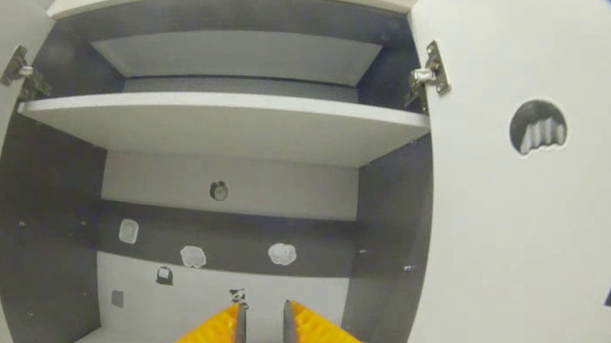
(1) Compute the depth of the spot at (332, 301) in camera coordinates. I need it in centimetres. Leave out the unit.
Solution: 46
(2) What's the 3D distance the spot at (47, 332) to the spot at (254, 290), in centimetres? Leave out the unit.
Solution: 37
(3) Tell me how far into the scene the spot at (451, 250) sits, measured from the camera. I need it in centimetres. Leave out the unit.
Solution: 20
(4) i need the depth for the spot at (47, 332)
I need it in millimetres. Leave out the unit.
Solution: 216
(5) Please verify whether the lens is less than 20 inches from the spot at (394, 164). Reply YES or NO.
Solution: YES
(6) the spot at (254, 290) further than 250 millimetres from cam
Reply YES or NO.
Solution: YES
